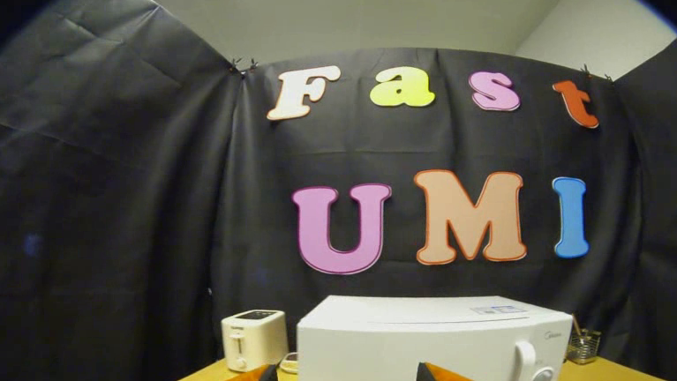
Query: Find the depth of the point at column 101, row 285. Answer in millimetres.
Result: Roughly 451 millimetres.
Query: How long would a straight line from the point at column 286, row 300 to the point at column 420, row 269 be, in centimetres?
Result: I'd say 43.4 centimetres.
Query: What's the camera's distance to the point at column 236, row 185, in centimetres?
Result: About 98.6 centimetres.
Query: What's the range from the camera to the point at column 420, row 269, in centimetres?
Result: Roughly 74.7 centimetres from the viewpoint.
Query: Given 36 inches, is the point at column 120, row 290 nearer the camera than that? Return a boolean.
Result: True
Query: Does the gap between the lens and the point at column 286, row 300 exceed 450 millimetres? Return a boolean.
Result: True
